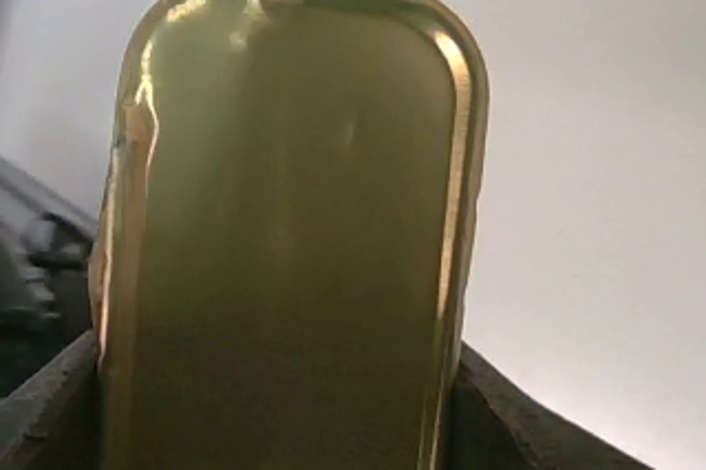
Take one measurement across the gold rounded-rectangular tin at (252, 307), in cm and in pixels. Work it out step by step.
Real span: about 5.1 cm
Opposite edges: (94, 290), (458, 329)
Apparent span = sqrt((458 - 94)^2 + (329 - 290)^2) = 366 px
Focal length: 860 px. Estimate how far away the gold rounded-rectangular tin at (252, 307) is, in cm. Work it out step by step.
Depth = focal length * real span / apparent span = 860 * 5.1 / 366 = 12.0 cm
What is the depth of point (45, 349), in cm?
45.3
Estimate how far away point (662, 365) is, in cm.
32.1
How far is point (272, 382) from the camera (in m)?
0.118
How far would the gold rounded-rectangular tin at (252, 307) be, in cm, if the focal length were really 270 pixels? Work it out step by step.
Depth = focal length * real span / apparent span = 270 * 5.1 / 366 = 3.8 cm
